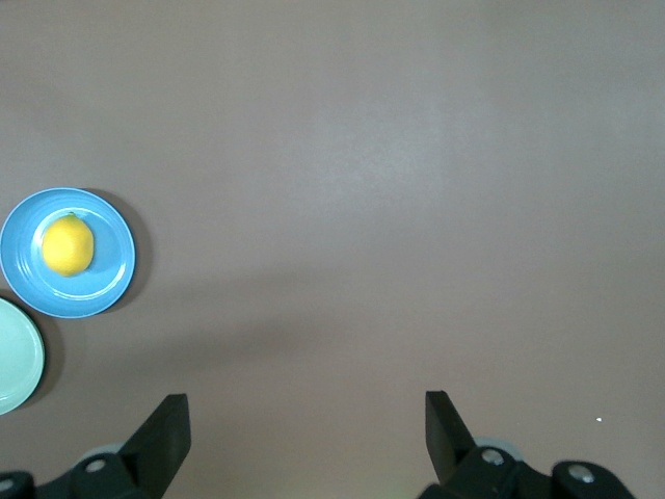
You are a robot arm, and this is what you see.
1. i need the depth for pixel (293, 307)
1. 643 mm
2. 1161 mm
3. 356 mm
4. 197 mm
1
2. Can you measure pixel (503, 84) to pixel (293, 307)?
1. 1038 mm
2. 477 mm
3. 219 mm
2
3. How far away does pixel (208, 450) sit from the point where this was shot?
1. 664 mm
2. 1177 mm
1
4. Depth of pixel (51, 339) from the viewer?
1. 368 mm
2. 635 mm
2
5. What is the distance between pixel (51, 339) and pixel (335, 231), measured point to point?
1. 985 mm
2. 237 mm
3. 484 mm
3
6. Please give distance of pixel (208, 450) from pixel (594, 29).
1. 910 mm
2. 1652 mm
1
7. What is the depth value of pixel (594, 29)?
1. 294 mm
2. 613 mm
2
8. From where this photo was taken, how far away is pixel (335, 231)?
1. 632 mm
2. 262 mm
3. 983 mm
4. 407 mm
1
